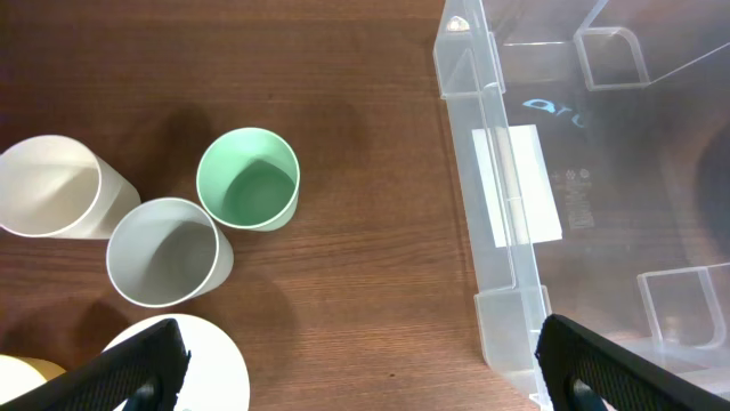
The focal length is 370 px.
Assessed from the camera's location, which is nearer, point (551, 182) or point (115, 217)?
point (115, 217)

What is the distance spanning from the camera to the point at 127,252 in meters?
0.275

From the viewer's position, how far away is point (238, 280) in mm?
341

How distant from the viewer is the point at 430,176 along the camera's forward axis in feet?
1.243

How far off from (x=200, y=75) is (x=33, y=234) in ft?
0.692

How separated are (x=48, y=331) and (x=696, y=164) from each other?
666mm

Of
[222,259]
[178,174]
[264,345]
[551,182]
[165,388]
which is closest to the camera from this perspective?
[165,388]

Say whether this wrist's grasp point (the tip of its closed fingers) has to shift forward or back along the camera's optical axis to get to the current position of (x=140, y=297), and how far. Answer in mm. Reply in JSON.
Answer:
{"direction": "forward", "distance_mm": 166}

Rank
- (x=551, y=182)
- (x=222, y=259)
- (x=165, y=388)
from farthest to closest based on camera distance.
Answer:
(x=551, y=182) → (x=222, y=259) → (x=165, y=388)

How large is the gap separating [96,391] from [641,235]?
0.460 m

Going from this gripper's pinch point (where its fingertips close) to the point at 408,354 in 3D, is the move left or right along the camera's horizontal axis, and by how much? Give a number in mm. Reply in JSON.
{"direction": "right", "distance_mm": 39}

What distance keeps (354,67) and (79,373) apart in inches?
15.06

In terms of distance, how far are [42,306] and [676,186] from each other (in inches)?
25.03

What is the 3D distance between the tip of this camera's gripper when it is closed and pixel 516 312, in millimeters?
187

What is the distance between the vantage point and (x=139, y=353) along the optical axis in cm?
7.7

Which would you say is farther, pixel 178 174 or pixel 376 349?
pixel 178 174

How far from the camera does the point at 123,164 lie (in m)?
0.357

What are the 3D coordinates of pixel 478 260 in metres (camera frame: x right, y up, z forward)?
(0.104, -0.050, 0.345)

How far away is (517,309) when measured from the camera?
24.5cm

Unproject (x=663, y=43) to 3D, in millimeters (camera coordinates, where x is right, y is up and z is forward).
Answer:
(329, 181, 407)

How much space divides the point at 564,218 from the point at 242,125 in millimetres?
343

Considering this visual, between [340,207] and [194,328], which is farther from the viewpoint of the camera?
[340,207]

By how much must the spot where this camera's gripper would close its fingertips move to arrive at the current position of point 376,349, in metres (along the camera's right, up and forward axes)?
(0.010, -0.096, 0.241)

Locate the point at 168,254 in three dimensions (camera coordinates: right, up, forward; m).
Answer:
(-0.176, -0.042, 0.326)

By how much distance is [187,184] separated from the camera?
0.358 metres

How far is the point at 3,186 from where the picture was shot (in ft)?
0.878

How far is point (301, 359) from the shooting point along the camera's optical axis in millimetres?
329
